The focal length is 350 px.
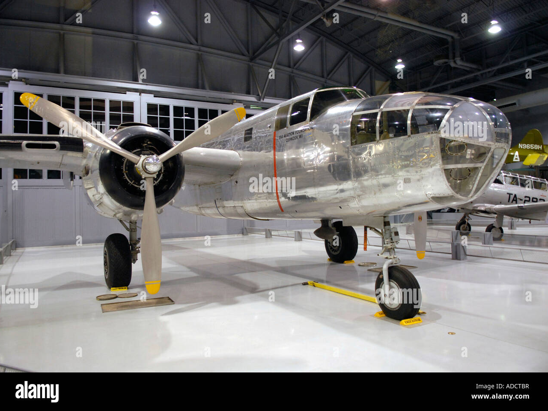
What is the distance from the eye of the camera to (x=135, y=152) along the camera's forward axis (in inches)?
237

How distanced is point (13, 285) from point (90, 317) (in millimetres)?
3830

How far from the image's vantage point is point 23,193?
15.6m

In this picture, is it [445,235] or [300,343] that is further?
[445,235]

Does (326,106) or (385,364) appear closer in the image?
(385,364)

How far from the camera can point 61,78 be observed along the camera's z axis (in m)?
15.4

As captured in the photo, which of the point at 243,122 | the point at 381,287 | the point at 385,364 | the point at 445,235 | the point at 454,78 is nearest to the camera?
the point at 385,364

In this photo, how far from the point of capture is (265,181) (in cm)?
675

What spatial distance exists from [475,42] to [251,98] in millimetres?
13213

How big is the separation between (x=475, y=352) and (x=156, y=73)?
1850cm

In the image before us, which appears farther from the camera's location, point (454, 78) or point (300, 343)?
point (454, 78)

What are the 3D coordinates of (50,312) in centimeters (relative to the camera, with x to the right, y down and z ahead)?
(-353, 169, 556)

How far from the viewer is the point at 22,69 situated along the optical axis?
50.7ft

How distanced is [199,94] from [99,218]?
7894 millimetres

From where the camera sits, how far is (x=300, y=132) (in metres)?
6.17

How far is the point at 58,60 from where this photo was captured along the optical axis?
16031 millimetres

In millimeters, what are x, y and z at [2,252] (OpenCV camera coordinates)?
(-8655, 1511, 11255)

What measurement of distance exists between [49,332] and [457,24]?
70.4 feet

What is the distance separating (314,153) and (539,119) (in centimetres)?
2589

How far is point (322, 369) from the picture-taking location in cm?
328

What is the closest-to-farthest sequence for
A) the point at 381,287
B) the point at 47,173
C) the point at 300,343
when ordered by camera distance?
the point at 300,343 < the point at 381,287 < the point at 47,173

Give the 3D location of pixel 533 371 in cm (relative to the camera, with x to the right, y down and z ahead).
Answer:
(231, 148, 316)

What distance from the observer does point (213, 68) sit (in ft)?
63.9
